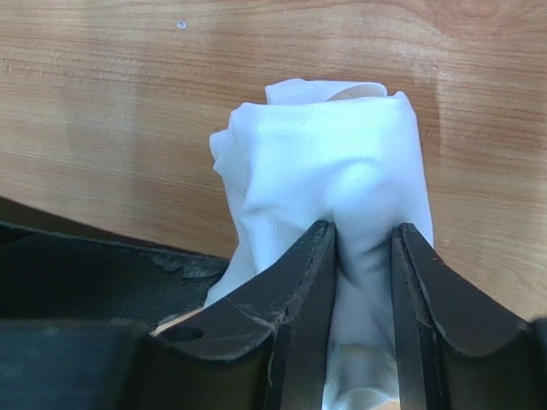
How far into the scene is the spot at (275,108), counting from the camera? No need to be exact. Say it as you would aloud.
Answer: fourteen centimetres
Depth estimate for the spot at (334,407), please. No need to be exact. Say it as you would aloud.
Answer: fourteen centimetres
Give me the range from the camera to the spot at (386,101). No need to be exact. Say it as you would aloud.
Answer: fourteen centimetres
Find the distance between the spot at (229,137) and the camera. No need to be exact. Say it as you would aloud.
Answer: fifteen centimetres
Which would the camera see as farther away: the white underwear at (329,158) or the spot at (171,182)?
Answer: the spot at (171,182)
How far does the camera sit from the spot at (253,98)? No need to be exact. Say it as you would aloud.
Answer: sixteen centimetres
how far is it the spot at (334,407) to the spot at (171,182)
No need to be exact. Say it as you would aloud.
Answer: nine centimetres
